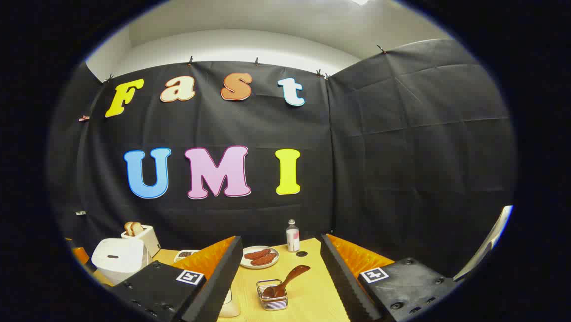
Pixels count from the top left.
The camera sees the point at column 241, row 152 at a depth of 35.2 in.
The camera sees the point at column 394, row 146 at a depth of 30.5 in.
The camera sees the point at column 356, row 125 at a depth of 40.9 in.
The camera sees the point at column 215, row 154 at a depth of 32.8 in.
